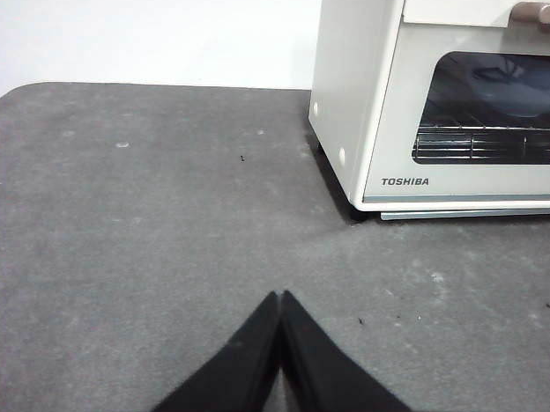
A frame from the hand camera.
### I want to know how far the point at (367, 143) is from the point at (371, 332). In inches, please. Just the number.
5.6

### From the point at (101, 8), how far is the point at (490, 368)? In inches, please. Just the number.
27.0

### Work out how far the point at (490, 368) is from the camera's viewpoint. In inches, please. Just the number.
10.0

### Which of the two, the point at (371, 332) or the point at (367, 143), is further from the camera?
point at (367, 143)

